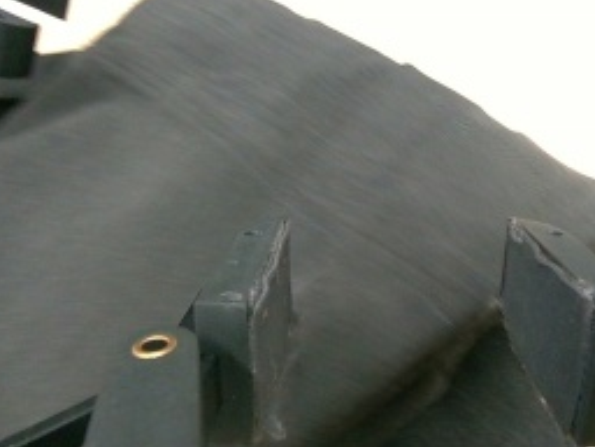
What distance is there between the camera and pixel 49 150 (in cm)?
24.0

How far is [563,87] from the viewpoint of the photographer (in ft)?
0.792

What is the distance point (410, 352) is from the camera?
13.1 cm

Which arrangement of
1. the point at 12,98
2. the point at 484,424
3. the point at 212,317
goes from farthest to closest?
the point at 12,98
the point at 484,424
the point at 212,317

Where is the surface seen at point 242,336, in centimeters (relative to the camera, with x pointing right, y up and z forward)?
(-0.7, -1.5, 7.0)

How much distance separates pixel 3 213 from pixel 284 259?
7.08 inches

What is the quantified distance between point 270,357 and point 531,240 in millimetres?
46

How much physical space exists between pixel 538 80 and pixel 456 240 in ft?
0.509

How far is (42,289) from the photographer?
0.165 m

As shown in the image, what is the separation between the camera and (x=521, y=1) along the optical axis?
28.9 cm

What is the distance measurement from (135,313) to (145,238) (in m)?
0.029

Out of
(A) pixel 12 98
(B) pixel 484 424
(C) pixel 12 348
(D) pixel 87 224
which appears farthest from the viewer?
(A) pixel 12 98

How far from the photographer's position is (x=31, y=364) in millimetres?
144

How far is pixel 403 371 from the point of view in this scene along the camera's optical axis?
0.127m

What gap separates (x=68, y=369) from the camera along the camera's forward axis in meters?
0.141

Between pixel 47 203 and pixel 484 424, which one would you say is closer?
pixel 484 424

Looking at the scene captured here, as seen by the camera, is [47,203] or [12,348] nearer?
[12,348]

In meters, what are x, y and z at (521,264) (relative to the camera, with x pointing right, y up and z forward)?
(0.038, -0.007, 0.082)

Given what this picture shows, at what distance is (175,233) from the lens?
0.552 feet

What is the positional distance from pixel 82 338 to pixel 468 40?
0.240m

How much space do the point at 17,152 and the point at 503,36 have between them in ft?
0.829

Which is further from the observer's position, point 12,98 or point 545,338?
point 12,98

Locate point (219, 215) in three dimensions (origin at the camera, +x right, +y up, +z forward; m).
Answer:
(-0.025, 0.003, 0.170)
